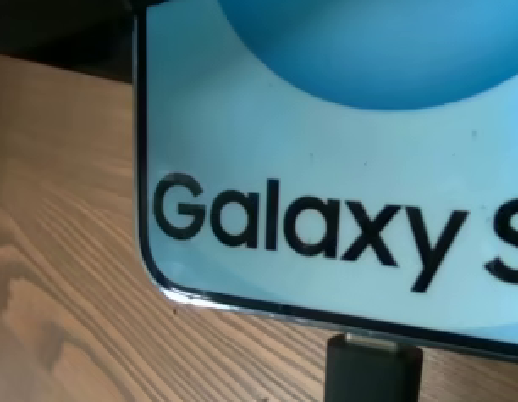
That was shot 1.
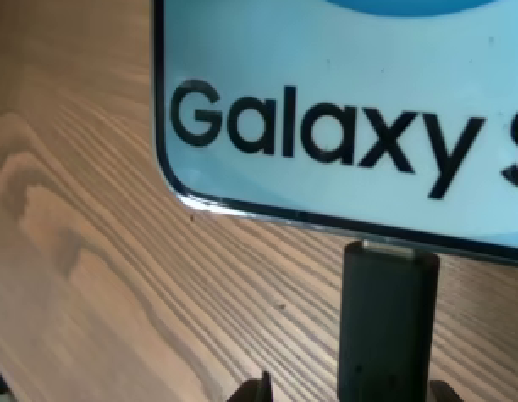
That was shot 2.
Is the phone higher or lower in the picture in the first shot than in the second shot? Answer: lower
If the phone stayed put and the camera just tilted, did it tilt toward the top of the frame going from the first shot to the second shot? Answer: no
